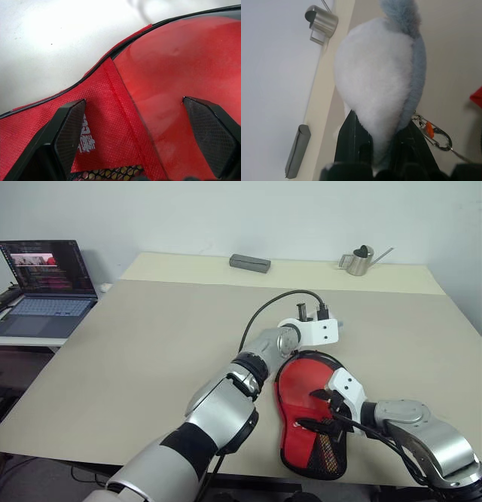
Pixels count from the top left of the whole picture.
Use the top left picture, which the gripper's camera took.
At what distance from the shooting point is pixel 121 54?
11.7 centimetres

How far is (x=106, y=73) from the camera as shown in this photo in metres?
0.12

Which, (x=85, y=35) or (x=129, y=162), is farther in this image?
(x=85, y=35)

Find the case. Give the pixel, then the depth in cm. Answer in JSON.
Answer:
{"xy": [113, 113], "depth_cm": 10.7}

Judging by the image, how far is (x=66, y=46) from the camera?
0.582 ft

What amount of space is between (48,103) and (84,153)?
0.05 m

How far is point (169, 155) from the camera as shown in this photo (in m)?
0.09

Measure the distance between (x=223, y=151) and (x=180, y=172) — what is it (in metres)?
0.03

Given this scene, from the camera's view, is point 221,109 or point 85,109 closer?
point 221,109

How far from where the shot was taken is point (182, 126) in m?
0.10

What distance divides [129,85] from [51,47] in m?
0.13

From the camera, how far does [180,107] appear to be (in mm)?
100

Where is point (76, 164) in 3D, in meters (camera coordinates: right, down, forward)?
(-0.027, 0.048, 0.095)

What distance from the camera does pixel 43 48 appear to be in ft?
0.59

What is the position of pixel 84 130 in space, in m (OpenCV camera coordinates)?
(-0.023, 0.028, 0.103)

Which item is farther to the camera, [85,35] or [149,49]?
[85,35]

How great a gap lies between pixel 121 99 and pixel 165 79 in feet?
0.11

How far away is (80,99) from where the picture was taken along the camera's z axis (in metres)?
0.09
